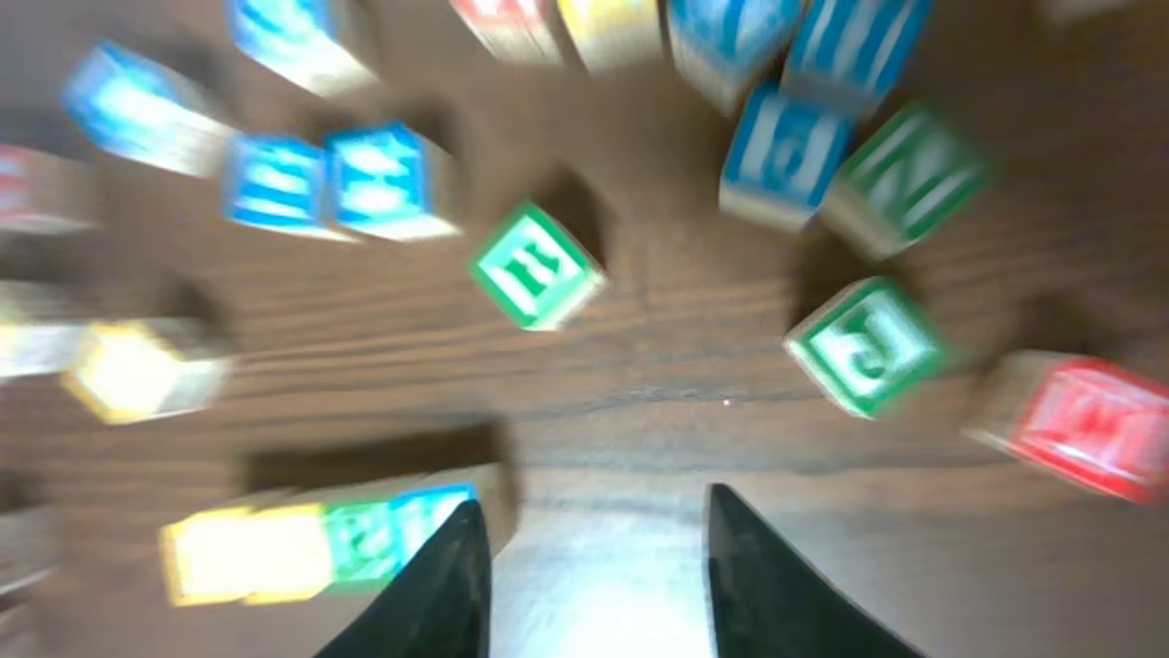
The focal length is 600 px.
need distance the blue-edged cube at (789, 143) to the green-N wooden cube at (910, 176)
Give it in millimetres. About 34 millimetres
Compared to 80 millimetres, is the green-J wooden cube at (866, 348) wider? Nope
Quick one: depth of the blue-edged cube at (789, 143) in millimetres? About 170 millimetres
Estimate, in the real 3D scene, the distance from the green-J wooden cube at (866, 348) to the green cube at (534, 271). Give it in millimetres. About 100 millimetres
